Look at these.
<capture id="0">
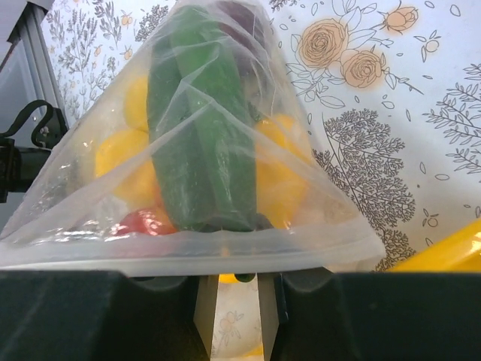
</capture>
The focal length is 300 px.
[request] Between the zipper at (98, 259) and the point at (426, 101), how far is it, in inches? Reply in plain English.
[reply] Close to 8 inches.
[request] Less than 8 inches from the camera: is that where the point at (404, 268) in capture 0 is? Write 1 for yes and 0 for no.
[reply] 1
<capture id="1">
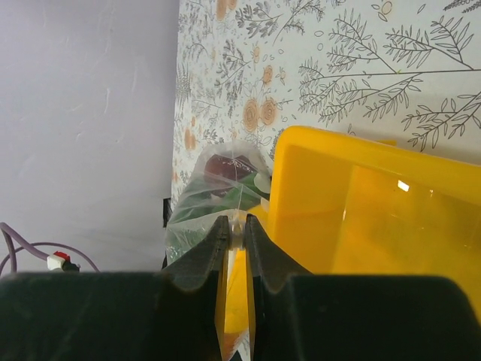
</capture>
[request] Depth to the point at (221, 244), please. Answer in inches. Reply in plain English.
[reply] Somewhere near 4 inches.
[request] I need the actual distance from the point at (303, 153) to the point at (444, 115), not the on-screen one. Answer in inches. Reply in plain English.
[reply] I'd say 3 inches.
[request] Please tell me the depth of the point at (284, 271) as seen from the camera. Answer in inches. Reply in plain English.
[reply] Looks like 3 inches.
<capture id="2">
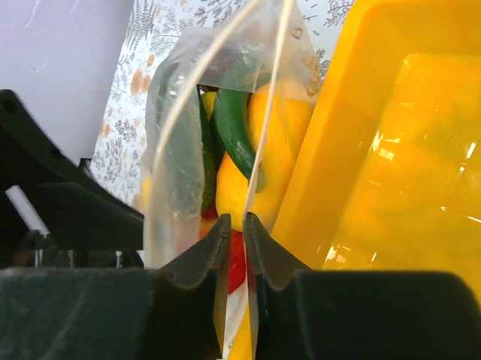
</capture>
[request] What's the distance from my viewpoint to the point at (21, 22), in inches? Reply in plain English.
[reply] I'd say 20 inches.
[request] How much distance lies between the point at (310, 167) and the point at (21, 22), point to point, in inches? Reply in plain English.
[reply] I'd say 24 inches.
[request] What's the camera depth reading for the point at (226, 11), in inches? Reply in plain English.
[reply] It's roughly 14 inches from the lens.
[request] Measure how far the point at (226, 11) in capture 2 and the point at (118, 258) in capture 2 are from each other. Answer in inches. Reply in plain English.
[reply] About 15 inches, straight-line.
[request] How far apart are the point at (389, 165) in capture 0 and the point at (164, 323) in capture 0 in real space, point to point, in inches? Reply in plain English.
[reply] roughly 8 inches
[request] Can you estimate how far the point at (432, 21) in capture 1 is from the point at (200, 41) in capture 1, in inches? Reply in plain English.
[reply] Roughly 16 inches in a straight line.
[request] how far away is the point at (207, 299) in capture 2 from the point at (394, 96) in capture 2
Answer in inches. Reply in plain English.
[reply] I get 8 inches.
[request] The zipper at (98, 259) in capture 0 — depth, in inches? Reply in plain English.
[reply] It's roughly 3 inches from the lens.
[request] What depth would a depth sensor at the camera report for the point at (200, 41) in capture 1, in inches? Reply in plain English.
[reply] 20 inches.
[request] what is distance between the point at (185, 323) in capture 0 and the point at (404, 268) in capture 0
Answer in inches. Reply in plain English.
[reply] About 5 inches apart.
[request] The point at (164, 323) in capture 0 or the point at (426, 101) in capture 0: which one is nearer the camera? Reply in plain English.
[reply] It looks like the point at (164, 323) in capture 0 is nearer.
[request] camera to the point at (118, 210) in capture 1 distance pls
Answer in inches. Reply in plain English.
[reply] Maybe 31 inches.
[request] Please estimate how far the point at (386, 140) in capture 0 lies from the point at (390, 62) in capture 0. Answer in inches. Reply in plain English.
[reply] ~2 inches
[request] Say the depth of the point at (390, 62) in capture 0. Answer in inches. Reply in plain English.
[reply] Looks like 8 inches.
